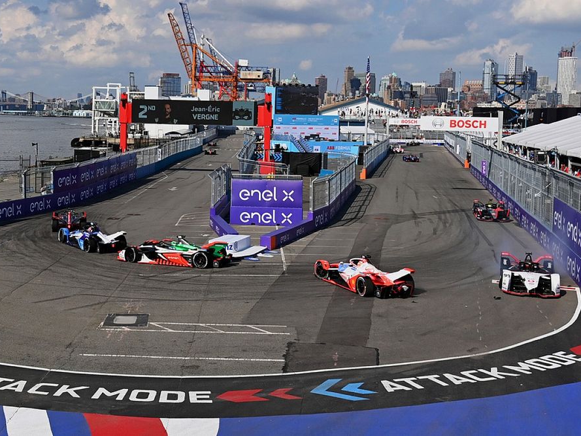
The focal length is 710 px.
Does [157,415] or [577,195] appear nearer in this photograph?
[157,415]

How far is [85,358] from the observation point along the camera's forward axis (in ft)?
46.1

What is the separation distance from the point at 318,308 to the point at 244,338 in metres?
3.12

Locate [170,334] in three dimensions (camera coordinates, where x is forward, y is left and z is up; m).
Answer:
(15.78, 2.68, -2.59)

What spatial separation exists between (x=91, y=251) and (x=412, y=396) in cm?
1565

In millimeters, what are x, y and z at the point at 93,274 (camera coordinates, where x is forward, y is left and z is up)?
(21581, 6014, -1713)

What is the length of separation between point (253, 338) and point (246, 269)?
7304mm

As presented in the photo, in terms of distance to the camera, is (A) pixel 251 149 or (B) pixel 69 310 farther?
(A) pixel 251 149

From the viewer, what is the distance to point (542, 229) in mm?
27272

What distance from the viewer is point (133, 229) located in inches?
1219

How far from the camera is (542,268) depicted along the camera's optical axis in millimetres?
20345

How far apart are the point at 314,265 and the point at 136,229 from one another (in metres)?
11.0

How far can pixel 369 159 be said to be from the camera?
5878 centimetres

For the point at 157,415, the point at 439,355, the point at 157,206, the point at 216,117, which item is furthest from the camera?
the point at 216,117

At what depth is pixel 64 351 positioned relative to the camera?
570 inches

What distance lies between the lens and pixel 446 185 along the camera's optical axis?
51.7 m

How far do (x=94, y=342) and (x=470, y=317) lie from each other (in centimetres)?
890

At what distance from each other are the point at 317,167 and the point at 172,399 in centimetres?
4546

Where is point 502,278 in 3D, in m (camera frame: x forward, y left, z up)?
(19.87, -5.98, -1.70)

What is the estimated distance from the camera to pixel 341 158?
51120 mm

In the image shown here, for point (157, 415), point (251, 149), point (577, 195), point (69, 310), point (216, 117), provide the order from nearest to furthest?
point (157, 415) → point (69, 310) → point (577, 195) → point (216, 117) → point (251, 149)

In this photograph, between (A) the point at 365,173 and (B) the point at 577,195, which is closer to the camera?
(B) the point at 577,195

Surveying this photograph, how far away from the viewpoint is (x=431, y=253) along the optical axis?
26.1 m
